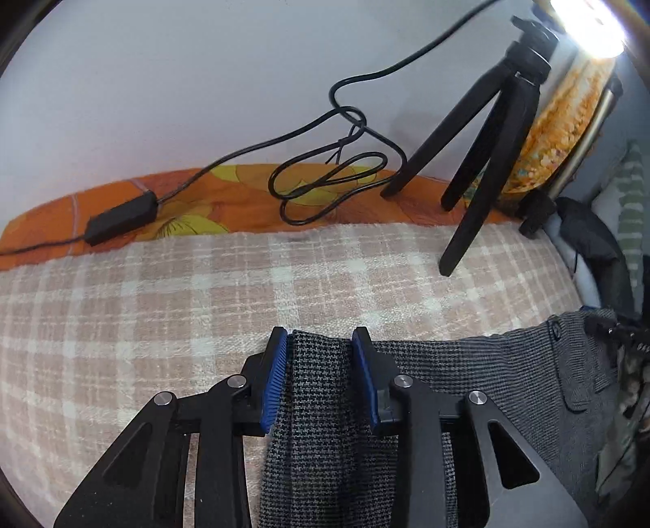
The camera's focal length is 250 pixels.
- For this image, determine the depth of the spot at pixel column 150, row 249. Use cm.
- ~13.2 cm
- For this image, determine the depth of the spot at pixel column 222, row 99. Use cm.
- ~14.2 cm
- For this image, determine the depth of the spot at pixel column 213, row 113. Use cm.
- ~14.9 cm
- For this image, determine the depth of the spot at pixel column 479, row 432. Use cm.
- ~5.0 cm
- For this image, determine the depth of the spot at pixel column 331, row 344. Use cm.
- ~12.3 cm
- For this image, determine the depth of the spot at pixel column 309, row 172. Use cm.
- ~20.9 cm
